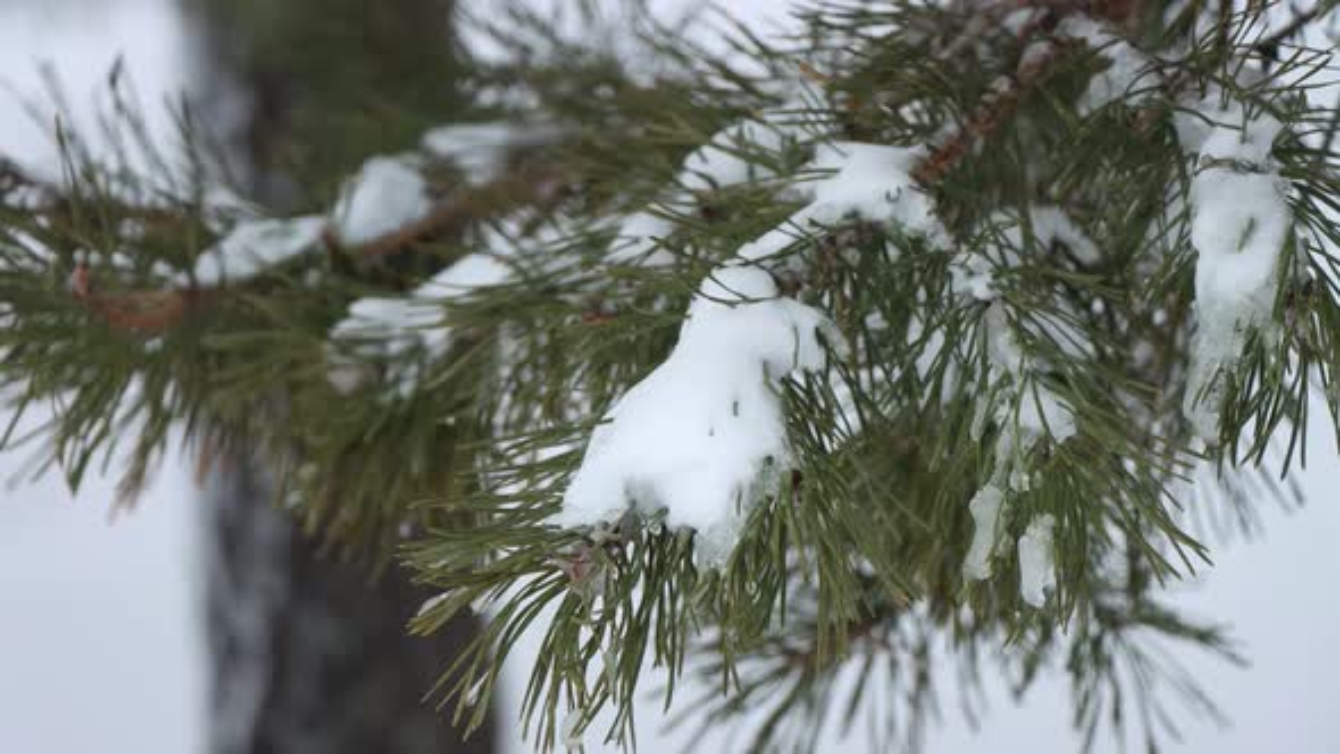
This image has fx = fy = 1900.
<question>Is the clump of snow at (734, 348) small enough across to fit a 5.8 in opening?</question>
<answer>Yes.</answer>
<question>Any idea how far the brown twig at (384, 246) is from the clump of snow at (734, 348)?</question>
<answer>Approx. 10.2 in.</answer>
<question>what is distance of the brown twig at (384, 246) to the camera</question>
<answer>Approx. 29.0 in.</answer>
